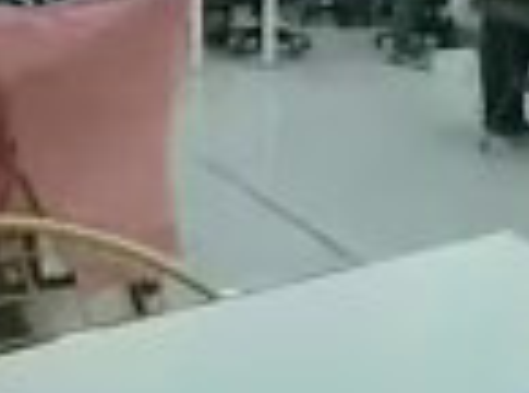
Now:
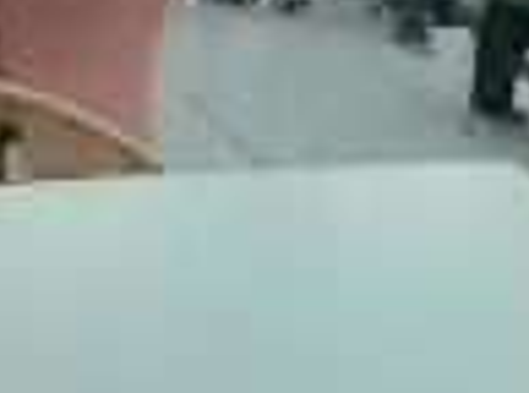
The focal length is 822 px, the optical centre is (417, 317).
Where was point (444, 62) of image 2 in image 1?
[452, 84]
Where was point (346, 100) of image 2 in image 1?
[361, 138]
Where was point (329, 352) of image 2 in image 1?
out of view
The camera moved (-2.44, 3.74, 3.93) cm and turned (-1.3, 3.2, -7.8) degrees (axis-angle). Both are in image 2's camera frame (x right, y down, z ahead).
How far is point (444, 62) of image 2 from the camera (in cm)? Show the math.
Match in image 1: (452, 84)
Lens distortion: too large to triangulate
Depth ≈ 453.9 cm
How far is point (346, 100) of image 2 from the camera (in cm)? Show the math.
Match in image 1: (361, 138)
Lens distortion: small
Corrected for the turn = (361, 138) rotated by (1.3, -3.2, 7.8) degrees = (341, 108)
Parallax in y = 108 − 100 = 8 px, too small to triangulate
Depth ≈ 346.2 cm
